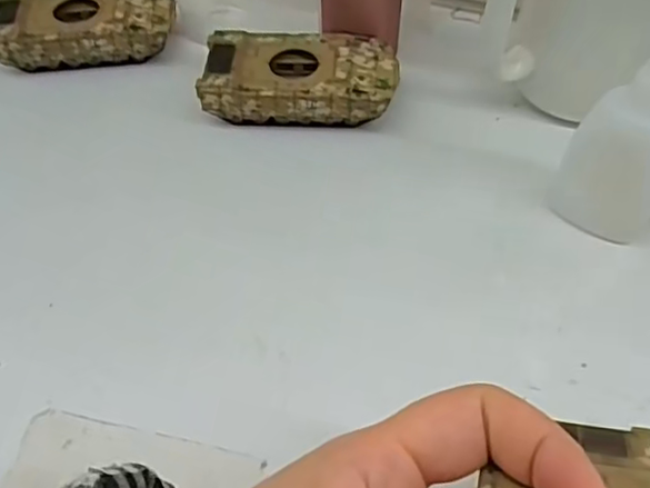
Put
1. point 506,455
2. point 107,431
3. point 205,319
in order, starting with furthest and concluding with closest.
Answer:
point 205,319 > point 107,431 > point 506,455

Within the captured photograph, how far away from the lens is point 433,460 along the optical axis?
0.168 metres

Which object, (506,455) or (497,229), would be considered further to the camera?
(497,229)

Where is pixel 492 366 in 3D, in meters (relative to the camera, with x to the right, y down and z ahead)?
(0.065, 0.048, 0.263)

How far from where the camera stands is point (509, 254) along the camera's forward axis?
0.975ft

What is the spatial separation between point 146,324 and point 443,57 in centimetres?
22.2

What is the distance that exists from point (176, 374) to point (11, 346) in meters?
0.070

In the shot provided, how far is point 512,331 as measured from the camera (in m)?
0.272

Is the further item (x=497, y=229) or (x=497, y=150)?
(x=497, y=150)

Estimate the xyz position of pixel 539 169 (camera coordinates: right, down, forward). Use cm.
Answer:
(10.3, -3.6, 32.5)

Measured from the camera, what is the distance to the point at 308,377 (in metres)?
0.263

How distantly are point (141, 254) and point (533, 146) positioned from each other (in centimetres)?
19.6

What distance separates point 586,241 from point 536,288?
0.119 feet

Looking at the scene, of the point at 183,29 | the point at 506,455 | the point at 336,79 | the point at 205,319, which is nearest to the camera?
the point at 506,455

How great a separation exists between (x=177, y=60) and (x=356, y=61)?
108mm

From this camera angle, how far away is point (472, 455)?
17.0cm

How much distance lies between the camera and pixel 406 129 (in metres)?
0.352

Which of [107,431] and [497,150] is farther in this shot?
[497,150]

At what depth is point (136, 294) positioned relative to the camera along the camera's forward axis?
0.955 feet

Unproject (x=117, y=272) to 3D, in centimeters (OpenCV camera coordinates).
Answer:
(-9.1, 1.3, 29.8)

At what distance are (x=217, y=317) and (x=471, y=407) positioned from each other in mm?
138

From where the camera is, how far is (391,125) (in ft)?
1.158

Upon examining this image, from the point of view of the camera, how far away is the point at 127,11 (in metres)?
0.373
